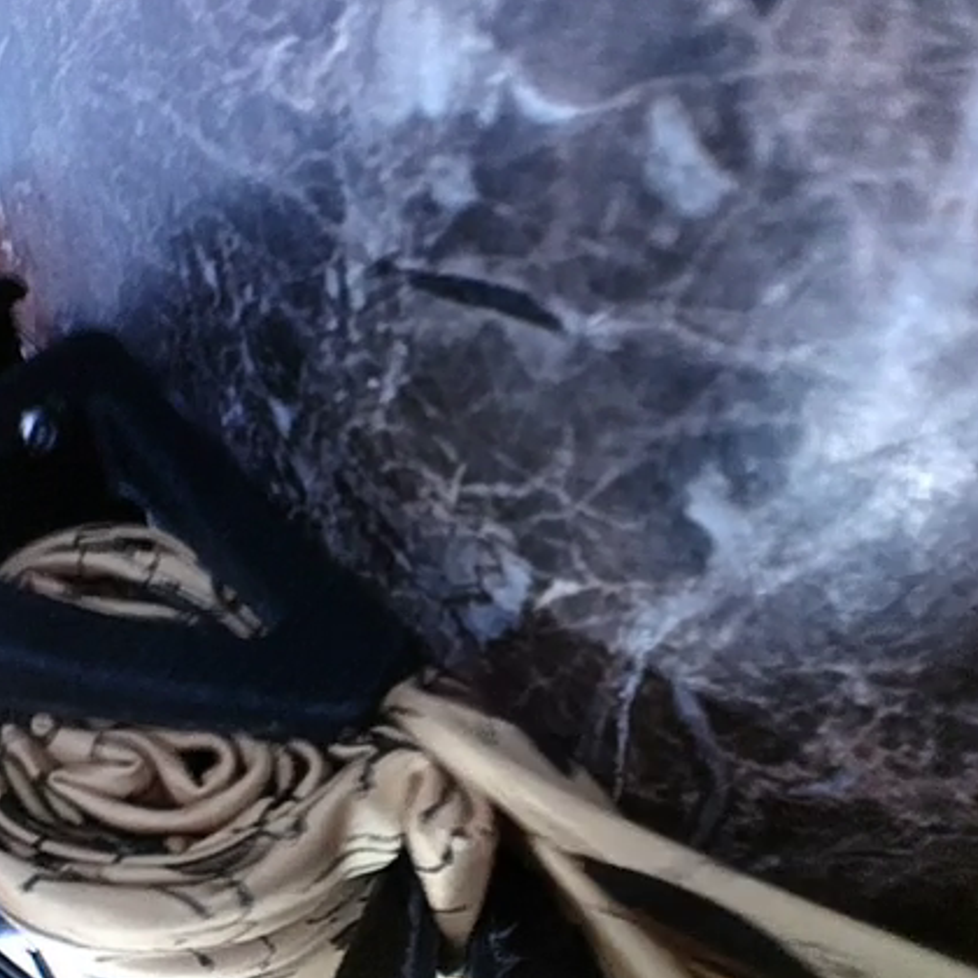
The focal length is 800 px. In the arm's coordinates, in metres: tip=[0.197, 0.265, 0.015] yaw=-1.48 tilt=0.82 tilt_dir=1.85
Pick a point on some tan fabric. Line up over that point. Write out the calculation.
Tan fabric: pixel (180, 858)
Spot straight below the gripper: (453, 869)
Error right in the image ≈ -0.016 m
Error up in the image ≈ 0.014 m
Image right, in the arm's axes = (cos(yaw), sin(yaw)) = (cos(-1.48), sin(-1.48)) = (0.091, -0.996)
Image up, in the arm's axes = (-sin(yaw), cos(yaw)) = (0.996, 0.091)
Move = error right × image right + error up × image up = -0.016 × (0.091, -0.996) + 0.014 × (0.996, 0.091) = (0.012, 0.017) m
New position = tip + move = (0.197, 0.265) + (0.012, 0.017) = (0.209, 0.282) m
Length of the move = √(0.012² + 0.017²) = 0.021 m
Lined up to begin with (within 0.02 m)? 0.021 ≥ 0.02, so no
